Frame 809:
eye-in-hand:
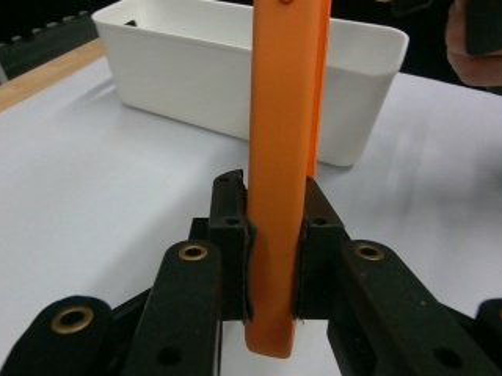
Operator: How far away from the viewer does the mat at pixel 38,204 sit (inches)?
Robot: about 11 in
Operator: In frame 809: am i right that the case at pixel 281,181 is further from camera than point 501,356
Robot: yep
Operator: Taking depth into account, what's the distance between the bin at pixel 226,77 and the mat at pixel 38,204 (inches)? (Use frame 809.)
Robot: about 7 in
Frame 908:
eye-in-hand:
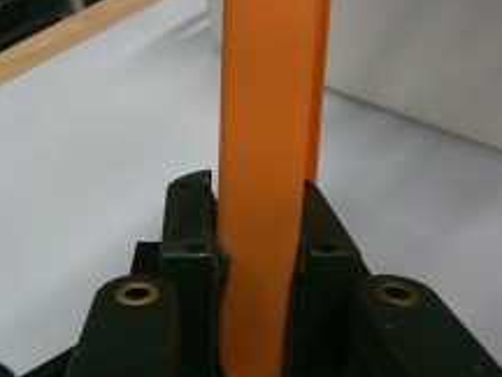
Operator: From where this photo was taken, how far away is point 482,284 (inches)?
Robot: about 9 in
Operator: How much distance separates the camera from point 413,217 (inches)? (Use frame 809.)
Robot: about 11 in
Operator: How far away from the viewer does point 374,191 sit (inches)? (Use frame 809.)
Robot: about 12 in
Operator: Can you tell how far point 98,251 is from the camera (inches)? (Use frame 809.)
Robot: about 9 in
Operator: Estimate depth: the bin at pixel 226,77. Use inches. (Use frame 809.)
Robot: about 11 in
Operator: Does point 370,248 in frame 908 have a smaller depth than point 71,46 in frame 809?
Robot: yep
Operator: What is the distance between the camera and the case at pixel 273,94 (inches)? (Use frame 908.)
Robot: about 3 in
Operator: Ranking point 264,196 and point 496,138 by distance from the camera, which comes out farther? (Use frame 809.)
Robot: point 496,138
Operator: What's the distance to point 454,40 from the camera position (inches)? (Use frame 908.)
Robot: about 10 in
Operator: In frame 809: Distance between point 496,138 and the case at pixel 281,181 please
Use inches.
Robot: about 15 in
